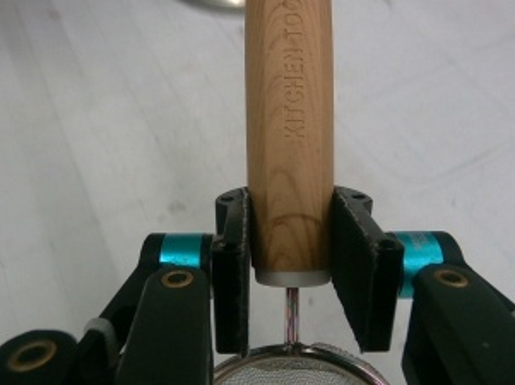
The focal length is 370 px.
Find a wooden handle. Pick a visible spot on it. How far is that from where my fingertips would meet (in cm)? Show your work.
Where the fingertips would meet: at (280, 226), depth ≈ 11.2 cm
Wooden handle: at (288, 23), depth ≈ 9.6 cm
Ahead = object depth - fingertip depth = 9.6 - 11.2 = -1.6 cm
Right of the fingertips ≈ 0.1 cm
Down from the fingertips ≈ -5.4 cm
Distance = √(ahead² + right² + down²) = √((-1.6)² + 0.1² + (-5.4)²) = 5.6 cm
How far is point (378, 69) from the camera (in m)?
0.25
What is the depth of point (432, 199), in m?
0.20
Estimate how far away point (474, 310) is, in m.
0.06
